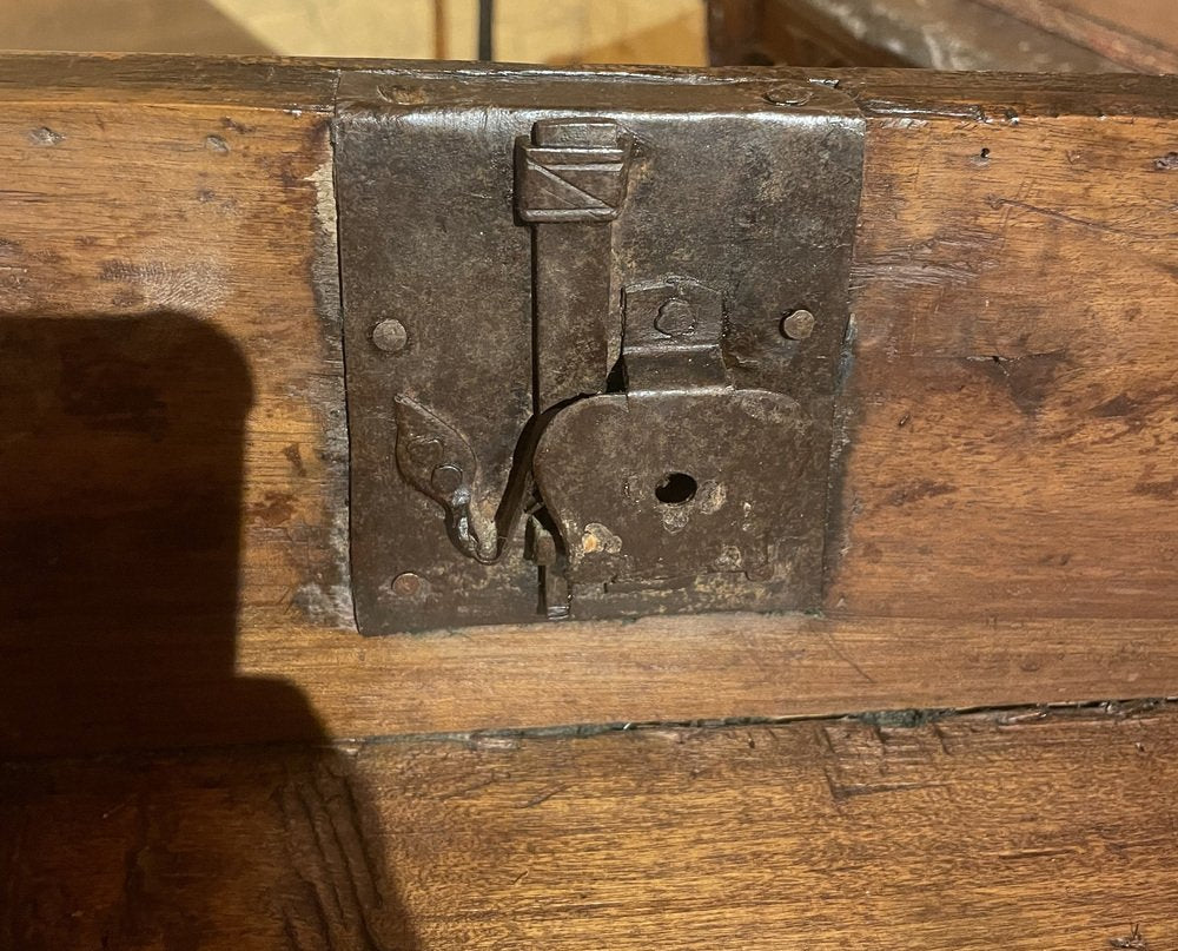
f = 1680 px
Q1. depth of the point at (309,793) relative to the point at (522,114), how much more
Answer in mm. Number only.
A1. 98

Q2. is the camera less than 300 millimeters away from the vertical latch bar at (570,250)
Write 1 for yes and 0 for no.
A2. 0

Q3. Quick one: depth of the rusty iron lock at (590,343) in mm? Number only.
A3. 462

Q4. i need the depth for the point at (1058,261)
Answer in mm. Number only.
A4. 476

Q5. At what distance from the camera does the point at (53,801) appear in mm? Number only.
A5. 527

